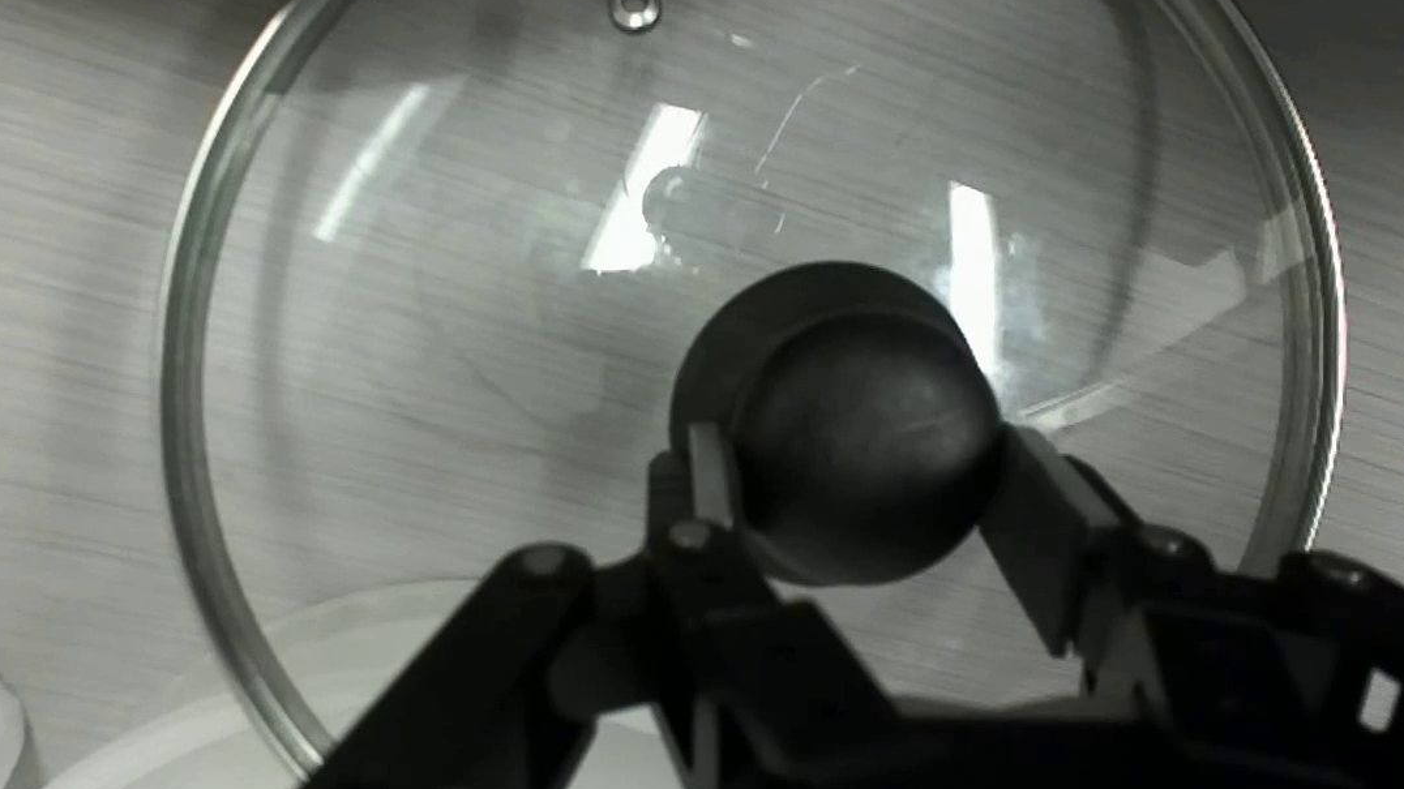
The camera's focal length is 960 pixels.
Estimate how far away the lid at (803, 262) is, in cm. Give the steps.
Actual size ≈ 23.9 cm
Opposite edges: (162, 396), (1313, 157)
Size in the image = sqrt((1313 - 162)^2 + (396 - 157)^2) = 1176 px
Distance = focal length * actual size / size in the image = 960 * 23.9 / 1176 = 19.5 cm
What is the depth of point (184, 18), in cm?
19.8
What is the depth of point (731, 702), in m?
0.095
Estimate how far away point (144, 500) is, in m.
0.244
